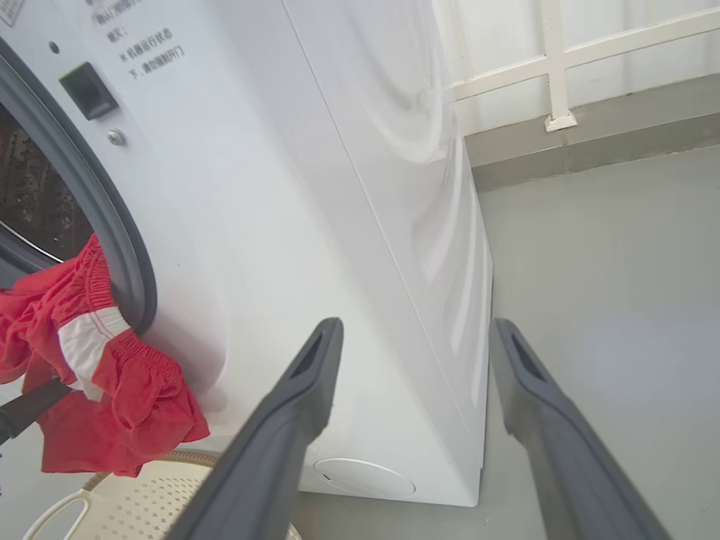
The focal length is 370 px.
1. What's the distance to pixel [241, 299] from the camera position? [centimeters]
Roughly 22.1 centimeters
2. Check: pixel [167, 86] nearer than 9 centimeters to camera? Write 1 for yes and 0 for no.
0
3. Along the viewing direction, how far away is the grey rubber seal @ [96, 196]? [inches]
Roughly 8.8 inches
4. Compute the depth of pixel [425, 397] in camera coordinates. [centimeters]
Roughly 25.1 centimeters
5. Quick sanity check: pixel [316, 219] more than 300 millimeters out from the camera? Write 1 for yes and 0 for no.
0
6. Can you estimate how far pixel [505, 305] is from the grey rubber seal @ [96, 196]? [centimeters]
Roughly 52.7 centimeters
